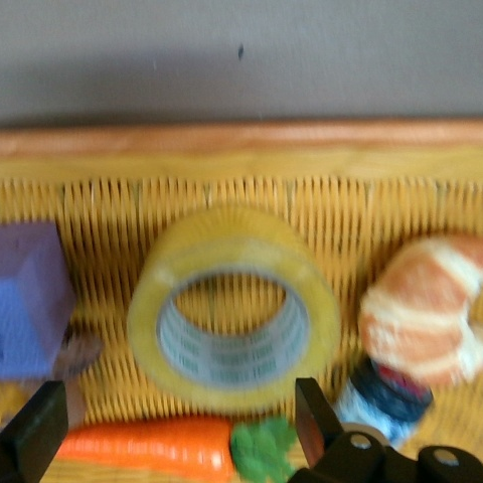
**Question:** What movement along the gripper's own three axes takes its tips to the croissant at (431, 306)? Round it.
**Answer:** 0.13 metres to the right / 0.02 metres up / 0.04 metres forward

